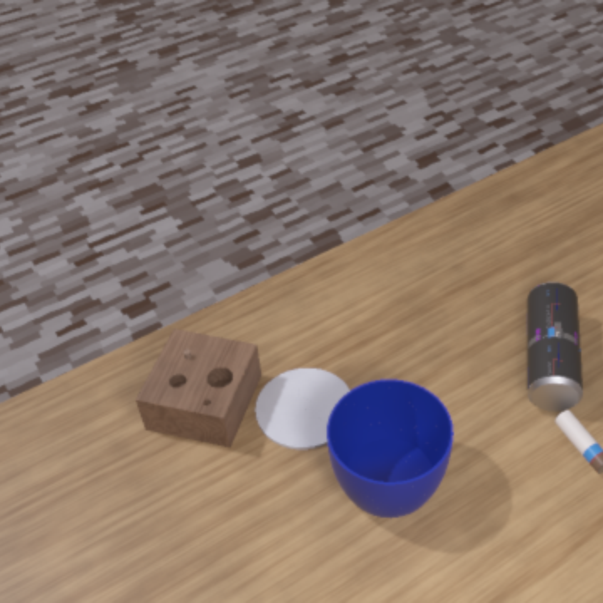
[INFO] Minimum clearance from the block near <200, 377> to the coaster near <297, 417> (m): 0.007 metres
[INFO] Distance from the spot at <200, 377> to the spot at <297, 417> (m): 0.101 metres
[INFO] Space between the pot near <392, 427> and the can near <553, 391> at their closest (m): 0.103 metres
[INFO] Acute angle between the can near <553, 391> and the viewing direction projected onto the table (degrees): 14 degrees
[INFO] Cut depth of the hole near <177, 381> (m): 0.011 metres
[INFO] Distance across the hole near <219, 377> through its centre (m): 0.025 metres
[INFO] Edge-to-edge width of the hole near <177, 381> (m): 0.016 metres
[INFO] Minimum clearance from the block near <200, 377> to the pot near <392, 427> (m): 0.100 metres
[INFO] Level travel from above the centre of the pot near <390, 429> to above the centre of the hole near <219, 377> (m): 0.178 metres
